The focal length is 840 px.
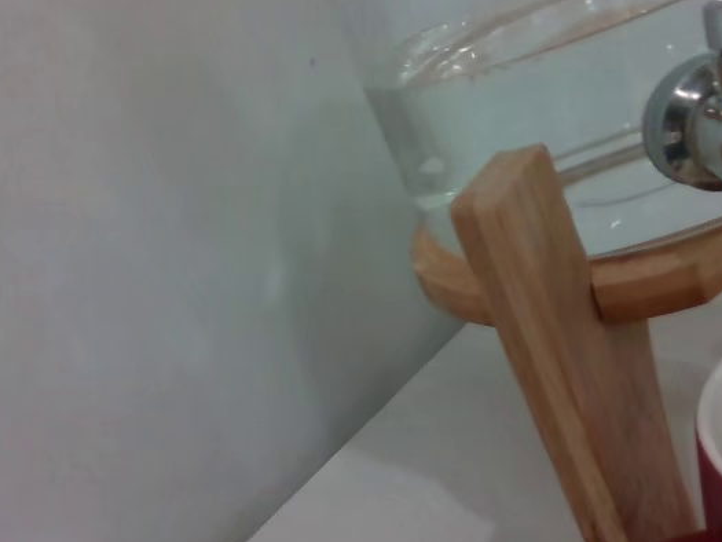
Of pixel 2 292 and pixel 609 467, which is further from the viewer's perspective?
pixel 2 292

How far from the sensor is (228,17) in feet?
1.167

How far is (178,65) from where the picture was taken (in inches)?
13.39

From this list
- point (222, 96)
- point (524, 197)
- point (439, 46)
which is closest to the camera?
point (524, 197)

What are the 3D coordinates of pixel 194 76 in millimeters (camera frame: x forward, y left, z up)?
(345, 68, 80)

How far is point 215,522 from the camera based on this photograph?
1.181ft

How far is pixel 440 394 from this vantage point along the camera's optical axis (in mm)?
399

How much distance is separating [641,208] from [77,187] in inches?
7.92

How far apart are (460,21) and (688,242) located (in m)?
0.099

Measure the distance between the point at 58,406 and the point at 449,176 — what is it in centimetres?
17.0

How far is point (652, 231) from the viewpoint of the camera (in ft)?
0.741

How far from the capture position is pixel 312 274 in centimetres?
39.3

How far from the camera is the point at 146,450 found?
0.337 metres

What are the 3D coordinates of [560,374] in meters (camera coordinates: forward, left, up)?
(0.208, -0.049, -0.026)

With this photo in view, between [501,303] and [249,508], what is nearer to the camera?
[501,303]

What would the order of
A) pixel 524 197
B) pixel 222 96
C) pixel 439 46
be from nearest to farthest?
pixel 524 197, pixel 439 46, pixel 222 96

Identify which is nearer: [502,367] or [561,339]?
[561,339]

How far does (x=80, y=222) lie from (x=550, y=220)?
7.29 inches

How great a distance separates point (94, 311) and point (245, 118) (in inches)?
4.13

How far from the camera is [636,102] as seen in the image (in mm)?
210

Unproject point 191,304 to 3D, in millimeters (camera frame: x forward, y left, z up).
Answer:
(349, 70, -14)

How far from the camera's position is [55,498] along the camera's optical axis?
12.33 inches

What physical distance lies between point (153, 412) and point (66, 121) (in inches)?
4.62
